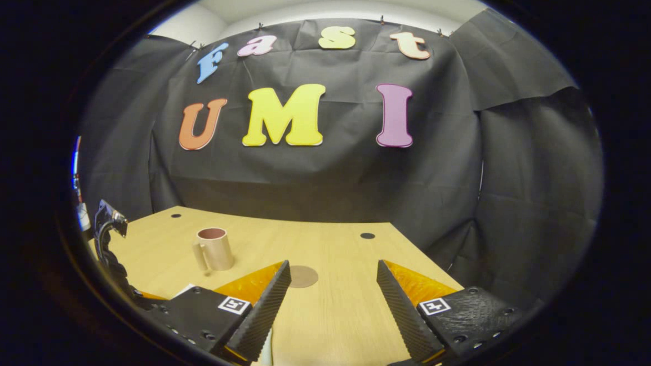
<question>Tell me the distance from the viewpoint to the spot at pixel 300,189.
(a) 0.174 m
(b) 0.357 m
(c) 0.733 m</question>
<answer>(c) 0.733 m</answer>
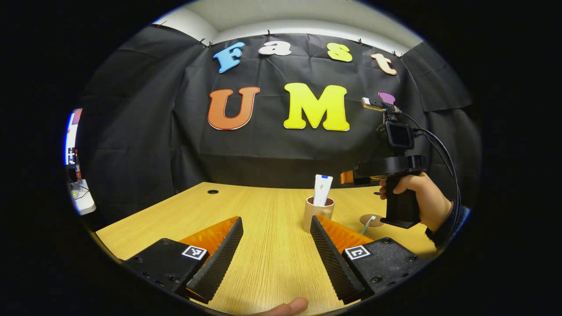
<question>Tell me the distance from the viewpoint to the spot at pixel 233,105.
(a) 0.194 m
(b) 0.682 m
(c) 0.364 m</question>
<answer>(b) 0.682 m</answer>
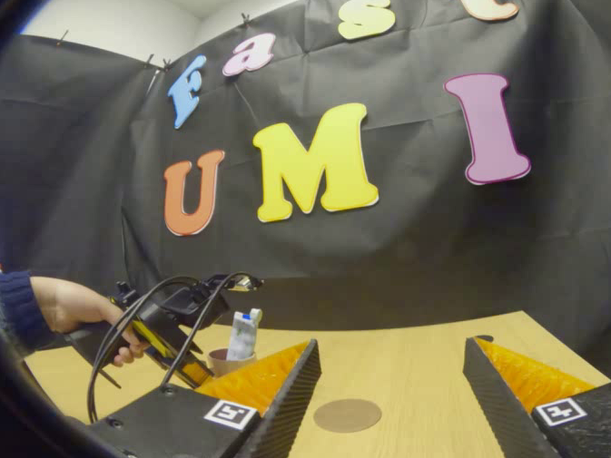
<question>Tell me the distance from the viewpoint to the spot at pixel 553,272.
(a) 2.250 m
(b) 1.044 m
(c) 0.484 m
(d) 0.225 m</question>
<answer>(c) 0.484 m</answer>
